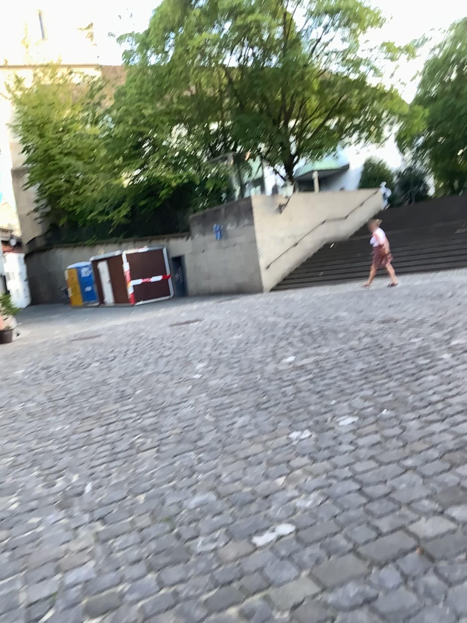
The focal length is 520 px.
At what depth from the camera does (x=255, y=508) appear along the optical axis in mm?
2545

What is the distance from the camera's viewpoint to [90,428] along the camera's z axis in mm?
4289

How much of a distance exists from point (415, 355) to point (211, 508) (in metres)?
2.99

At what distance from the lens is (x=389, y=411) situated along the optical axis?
140 inches

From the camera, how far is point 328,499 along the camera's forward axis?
2.51m

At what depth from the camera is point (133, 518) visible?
104 inches

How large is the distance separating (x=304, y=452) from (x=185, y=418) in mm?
1326

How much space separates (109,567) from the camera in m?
2.25

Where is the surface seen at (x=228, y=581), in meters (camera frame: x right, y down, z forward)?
(-0.01, 1.07, 2.02)

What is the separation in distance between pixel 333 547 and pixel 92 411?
318 centimetres

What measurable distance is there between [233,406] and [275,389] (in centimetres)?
48

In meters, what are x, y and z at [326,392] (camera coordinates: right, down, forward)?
(0.77, 0.71, 4.25)

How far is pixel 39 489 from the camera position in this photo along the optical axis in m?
3.21

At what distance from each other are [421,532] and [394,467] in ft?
2.00

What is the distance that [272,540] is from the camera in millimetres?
2246

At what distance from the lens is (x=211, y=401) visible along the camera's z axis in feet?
14.8

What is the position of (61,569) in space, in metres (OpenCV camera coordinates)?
(-0.76, 1.17, 2.30)
